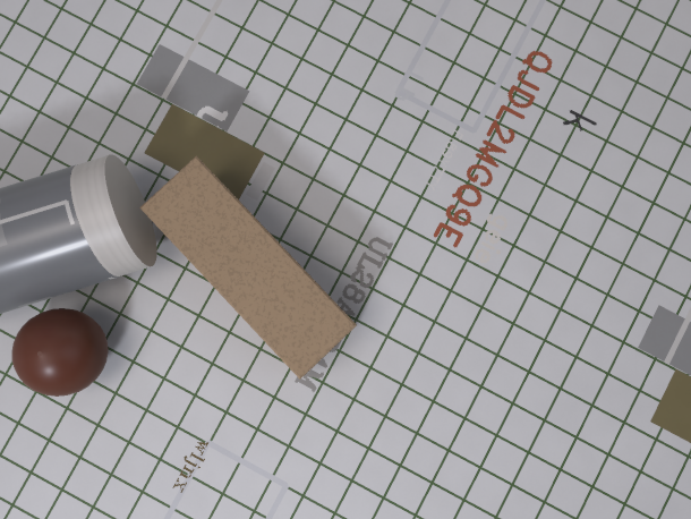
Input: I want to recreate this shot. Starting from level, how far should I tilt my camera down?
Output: about 84 degrees
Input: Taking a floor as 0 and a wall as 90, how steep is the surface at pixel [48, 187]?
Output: about 33 degrees
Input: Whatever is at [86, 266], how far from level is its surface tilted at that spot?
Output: about 55 degrees
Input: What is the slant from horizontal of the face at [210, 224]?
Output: about 0 degrees
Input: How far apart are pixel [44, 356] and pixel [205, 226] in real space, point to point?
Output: about 88 mm
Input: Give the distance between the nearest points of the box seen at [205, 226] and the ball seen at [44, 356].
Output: about 53 mm
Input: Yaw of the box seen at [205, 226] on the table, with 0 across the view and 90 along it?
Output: about 47 degrees
